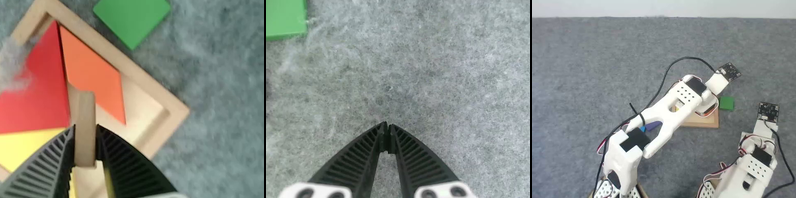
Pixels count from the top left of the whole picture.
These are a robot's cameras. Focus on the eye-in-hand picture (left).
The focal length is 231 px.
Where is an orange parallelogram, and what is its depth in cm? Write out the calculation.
Position in the image: (95, 74)
Edge pixels: (80, 90), (104, 60)
Size in the image = √((104 - 80)² + (90 - 60)²) = 38 px
Physical size ≈ 2.4 cm
Depth = focal length × physical size / size in the image = 231 × 2.4 / 38 = 14.6 cm
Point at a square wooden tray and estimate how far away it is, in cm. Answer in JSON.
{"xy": [166, 104], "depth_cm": 14.7}
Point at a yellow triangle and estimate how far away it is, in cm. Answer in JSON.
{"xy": [18, 146], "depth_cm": 15.7}
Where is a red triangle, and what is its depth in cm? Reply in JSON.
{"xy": [38, 95], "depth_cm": 14.9}
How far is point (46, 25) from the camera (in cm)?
14.7
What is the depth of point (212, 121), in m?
0.153
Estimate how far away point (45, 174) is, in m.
0.090
